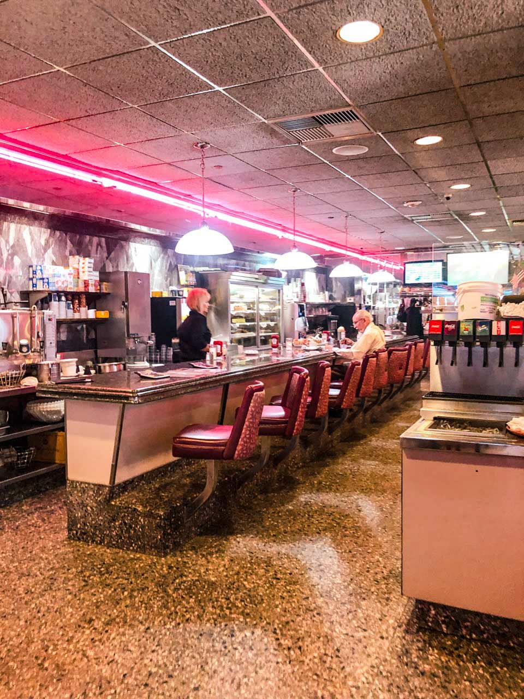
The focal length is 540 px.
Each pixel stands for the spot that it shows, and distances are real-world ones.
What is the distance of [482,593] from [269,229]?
7.37 meters

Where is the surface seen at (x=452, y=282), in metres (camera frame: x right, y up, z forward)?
(1.78, 0.63, 5.09)

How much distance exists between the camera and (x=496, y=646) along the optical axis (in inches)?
95.9

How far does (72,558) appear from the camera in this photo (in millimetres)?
3328

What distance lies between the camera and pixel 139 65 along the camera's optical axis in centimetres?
323

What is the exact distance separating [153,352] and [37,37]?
5.72 metres

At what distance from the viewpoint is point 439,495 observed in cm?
252

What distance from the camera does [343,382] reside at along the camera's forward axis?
548cm

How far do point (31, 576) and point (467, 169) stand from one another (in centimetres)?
537

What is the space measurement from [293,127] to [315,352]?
264 cm

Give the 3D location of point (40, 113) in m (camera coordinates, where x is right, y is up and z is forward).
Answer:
(-1.63, 1.73, 4.00)

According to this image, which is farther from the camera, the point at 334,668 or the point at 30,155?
the point at 30,155

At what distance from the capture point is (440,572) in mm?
2529

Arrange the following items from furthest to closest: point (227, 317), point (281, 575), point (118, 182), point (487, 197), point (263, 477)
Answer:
1. point (227, 317)
2. point (487, 197)
3. point (118, 182)
4. point (263, 477)
5. point (281, 575)

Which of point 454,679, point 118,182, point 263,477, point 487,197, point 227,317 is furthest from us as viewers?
point 227,317

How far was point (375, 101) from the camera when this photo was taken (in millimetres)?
3900

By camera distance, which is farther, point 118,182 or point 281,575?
point 118,182

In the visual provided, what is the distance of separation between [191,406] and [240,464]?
24.8 inches

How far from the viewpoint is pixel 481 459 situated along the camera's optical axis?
244 centimetres

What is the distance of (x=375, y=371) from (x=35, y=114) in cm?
441

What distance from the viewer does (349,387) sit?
18.0 feet

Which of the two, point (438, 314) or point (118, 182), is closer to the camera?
point (438, 314)

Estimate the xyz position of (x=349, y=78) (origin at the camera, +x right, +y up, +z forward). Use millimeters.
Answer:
(563, 1748, 3516)
